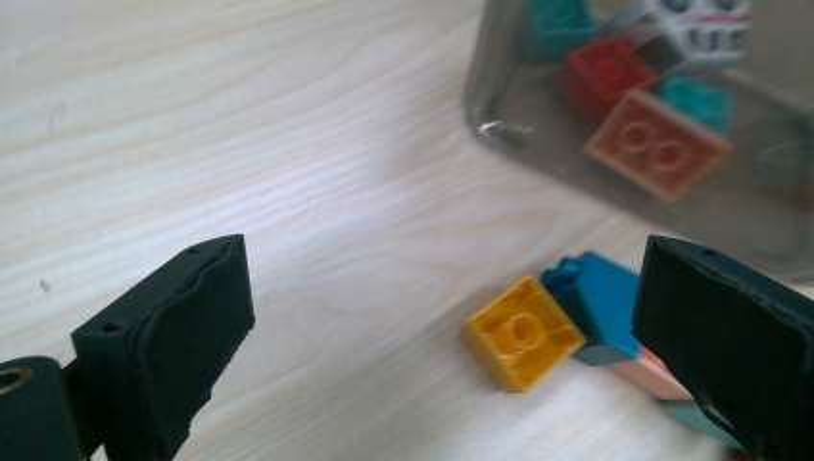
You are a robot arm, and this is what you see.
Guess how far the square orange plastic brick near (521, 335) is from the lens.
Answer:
About 158 mm
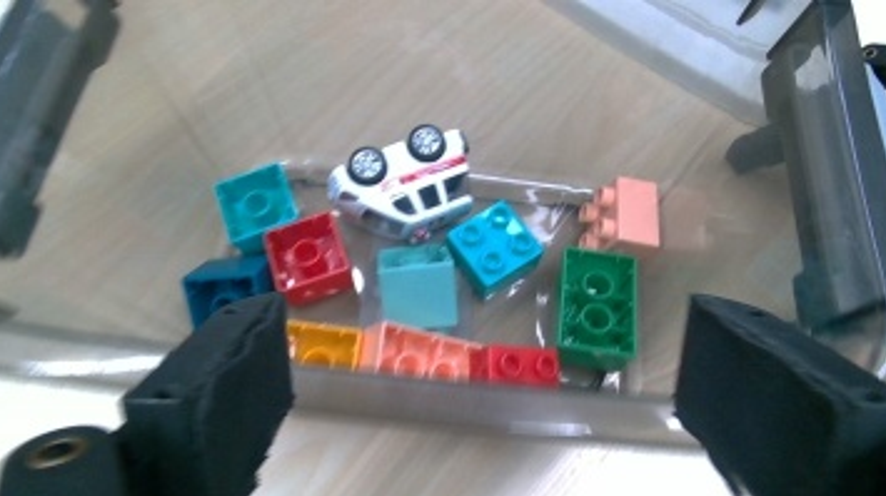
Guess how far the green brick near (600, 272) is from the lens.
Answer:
About 241 mm
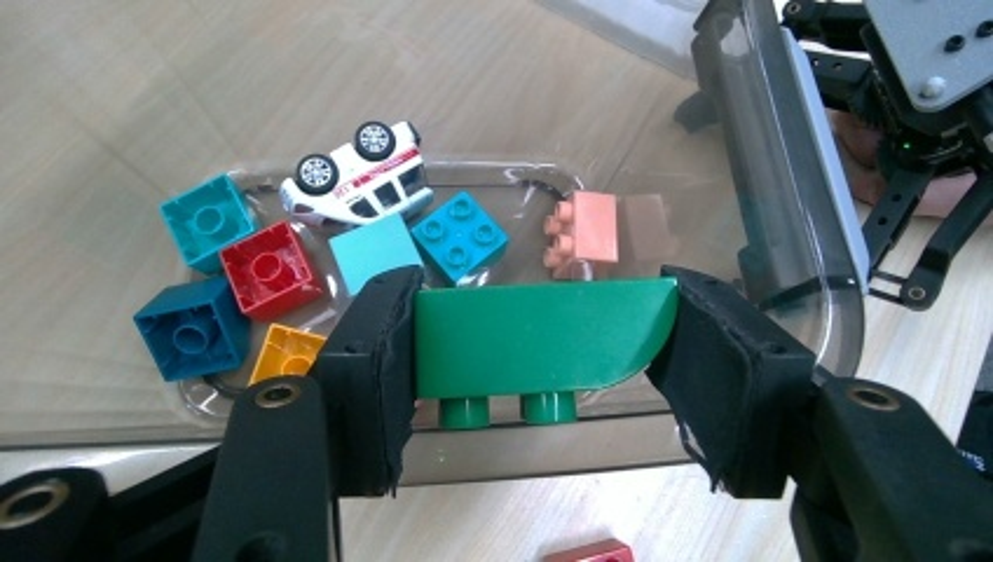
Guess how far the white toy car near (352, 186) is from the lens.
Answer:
About 211 mm
